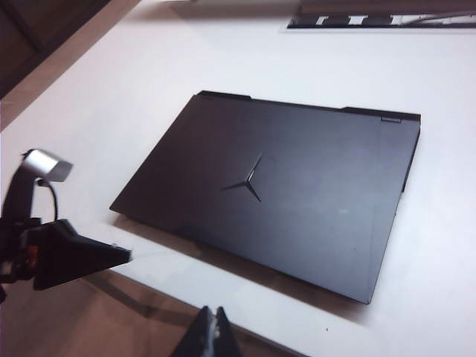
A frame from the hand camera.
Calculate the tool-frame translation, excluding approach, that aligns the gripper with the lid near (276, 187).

The gripper should go 0.046m right and 0.152m down.

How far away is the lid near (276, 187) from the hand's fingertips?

Around 0.337m to the lid near (276, 187).

